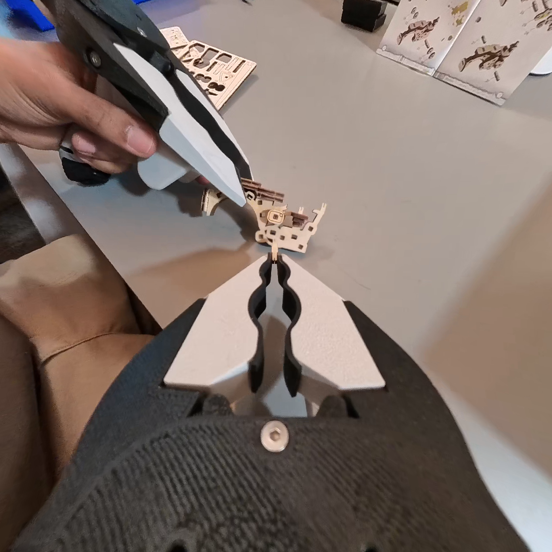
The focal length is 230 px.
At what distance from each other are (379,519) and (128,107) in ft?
0.684

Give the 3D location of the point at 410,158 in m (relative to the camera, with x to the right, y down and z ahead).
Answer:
(0.135, -0.118, 0.232)

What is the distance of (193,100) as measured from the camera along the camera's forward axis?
16.3 cm

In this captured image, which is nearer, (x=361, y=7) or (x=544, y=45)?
(x=544, y=45)

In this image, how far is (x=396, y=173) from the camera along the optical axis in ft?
0.730

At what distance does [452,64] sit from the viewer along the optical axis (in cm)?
28.1

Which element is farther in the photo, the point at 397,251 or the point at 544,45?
the point at 544,45

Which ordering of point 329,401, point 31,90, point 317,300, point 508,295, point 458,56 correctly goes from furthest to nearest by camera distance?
point 458,56 → point 508,295 → point 31,90 → point 317,300 → point 329,401

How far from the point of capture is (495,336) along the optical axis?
0.515ft

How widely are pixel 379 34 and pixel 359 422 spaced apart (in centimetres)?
50.6

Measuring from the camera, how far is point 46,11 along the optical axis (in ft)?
0.374

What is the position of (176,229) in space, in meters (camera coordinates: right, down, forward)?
(-0.083, -0.039, 0.193)

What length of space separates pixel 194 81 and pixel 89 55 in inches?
3.31

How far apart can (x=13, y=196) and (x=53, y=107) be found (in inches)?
61.42

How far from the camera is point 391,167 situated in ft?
0.743

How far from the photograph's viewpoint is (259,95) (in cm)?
27.5

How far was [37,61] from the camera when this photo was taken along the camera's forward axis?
0.130m

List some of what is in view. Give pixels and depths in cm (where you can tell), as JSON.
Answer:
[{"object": "punched-out parts sheet", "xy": [215, 68], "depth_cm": 27.7}, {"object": "thin wooden strip", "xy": [274, 250]}]
